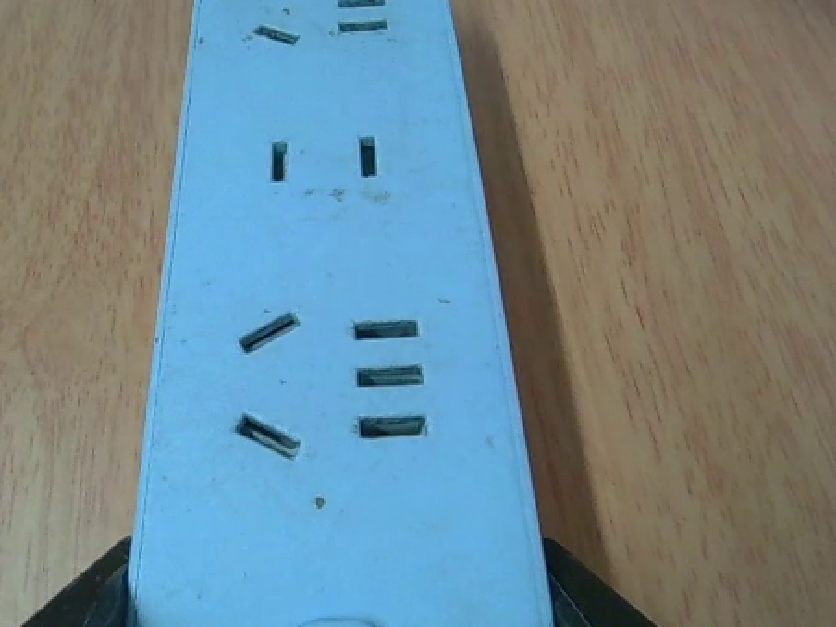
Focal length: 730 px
The gripper-frame move from the fingertips to the power strip @ 339,309 is 0 mm right, 34 mm up and 10 mm forward.
